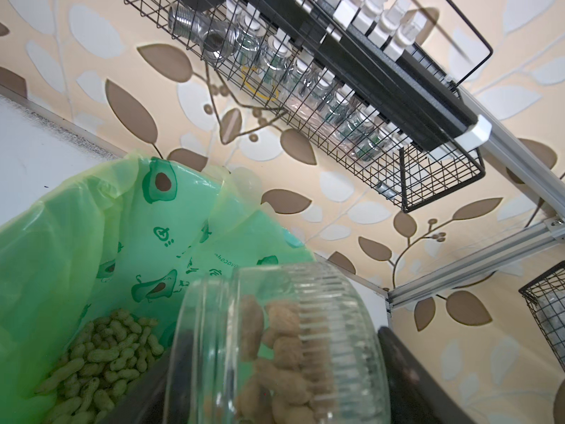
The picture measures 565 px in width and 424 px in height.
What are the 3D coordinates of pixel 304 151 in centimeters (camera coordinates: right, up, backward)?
(4.2, 10.7, -44.4)

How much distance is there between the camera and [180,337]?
0.084 meters

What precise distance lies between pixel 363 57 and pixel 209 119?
1.031 ft

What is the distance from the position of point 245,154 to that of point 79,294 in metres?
0.324

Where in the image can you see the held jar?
(290,330)

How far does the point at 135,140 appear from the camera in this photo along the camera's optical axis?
1.528 ft

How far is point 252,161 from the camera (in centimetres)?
47.4

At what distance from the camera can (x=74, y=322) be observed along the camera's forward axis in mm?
251

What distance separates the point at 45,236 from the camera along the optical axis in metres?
0.146

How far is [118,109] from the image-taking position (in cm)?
42.7

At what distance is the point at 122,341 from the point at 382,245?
0.532m

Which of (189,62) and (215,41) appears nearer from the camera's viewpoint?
(215,41)

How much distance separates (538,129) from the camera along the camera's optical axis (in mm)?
364

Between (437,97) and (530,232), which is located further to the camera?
(530,232)

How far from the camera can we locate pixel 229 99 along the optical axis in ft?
1.298

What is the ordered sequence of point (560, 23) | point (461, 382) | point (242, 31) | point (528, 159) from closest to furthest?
point (242, 31) → point (560, 23) → point (528, 159) → point (461, 382)

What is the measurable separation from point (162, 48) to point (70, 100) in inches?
8.70

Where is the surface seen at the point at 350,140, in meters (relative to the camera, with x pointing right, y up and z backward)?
(0.073, 0.072, -0.253)
